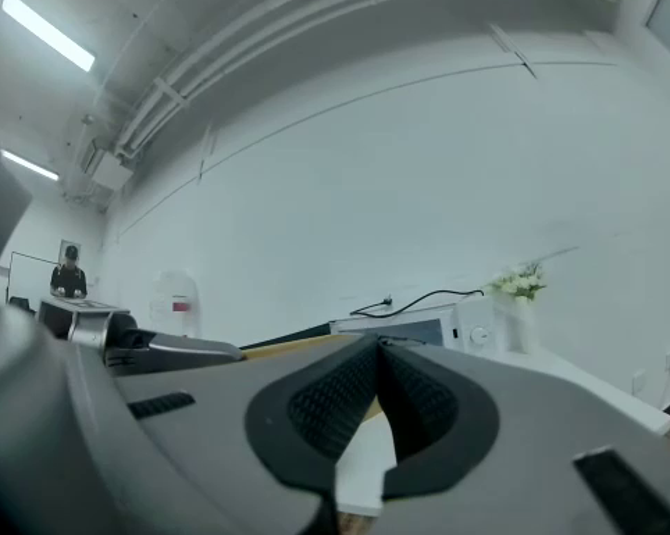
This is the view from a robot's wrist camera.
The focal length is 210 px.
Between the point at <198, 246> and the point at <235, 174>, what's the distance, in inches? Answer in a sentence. From the point at <198, 246> to the point at <235, 174> it is 24.3 inches.
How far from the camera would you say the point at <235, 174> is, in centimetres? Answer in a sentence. The point at <235, 174> appears at a camera distance of 144.7 centimetres.
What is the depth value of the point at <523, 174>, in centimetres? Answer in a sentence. The distance between the lens and the point at <523, 174> is 63.8 centimetres.
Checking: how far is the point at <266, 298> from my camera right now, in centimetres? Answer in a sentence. The z-distance from the camera to the point at <266, 298> is 118.0 centimetres.
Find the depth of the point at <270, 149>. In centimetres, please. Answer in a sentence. The z-distance from the camera to the point at <270, 149> is 131.8 centimetres.
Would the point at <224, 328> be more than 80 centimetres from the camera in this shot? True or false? True
